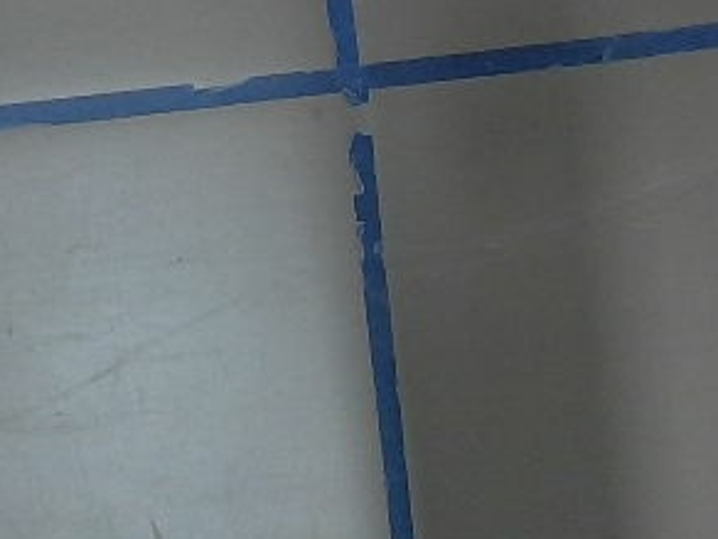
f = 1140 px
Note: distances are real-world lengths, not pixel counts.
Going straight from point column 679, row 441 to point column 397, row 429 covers 12.2 cm.
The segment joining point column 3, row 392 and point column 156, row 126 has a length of 12.9 cm.
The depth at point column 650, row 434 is 49.0 cm.
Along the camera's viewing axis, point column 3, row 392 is 47.5 cm out.
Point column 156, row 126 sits 45.8 cm from the camera.
